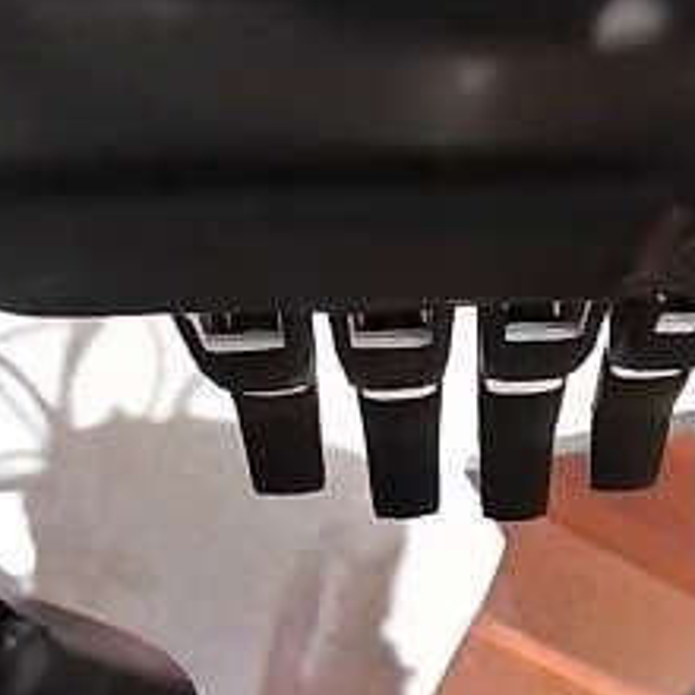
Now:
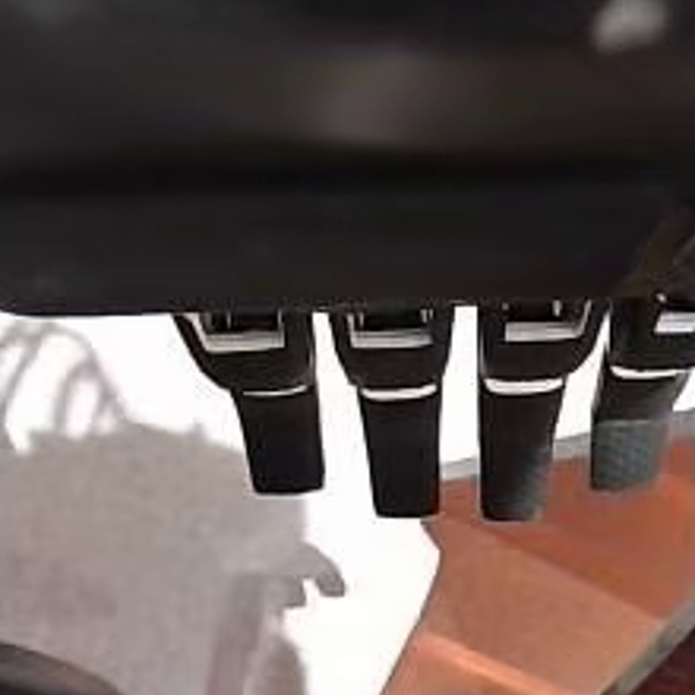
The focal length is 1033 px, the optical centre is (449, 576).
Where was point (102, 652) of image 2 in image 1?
[163, 626]
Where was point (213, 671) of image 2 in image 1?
[274, 649]
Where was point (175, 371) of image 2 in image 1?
hidden
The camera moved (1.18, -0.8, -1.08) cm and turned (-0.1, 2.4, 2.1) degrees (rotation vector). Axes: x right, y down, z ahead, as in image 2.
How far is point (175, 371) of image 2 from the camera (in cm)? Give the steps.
Match in image 1: hidden, so can't triangulate
Depth ≈ 53.7 cm
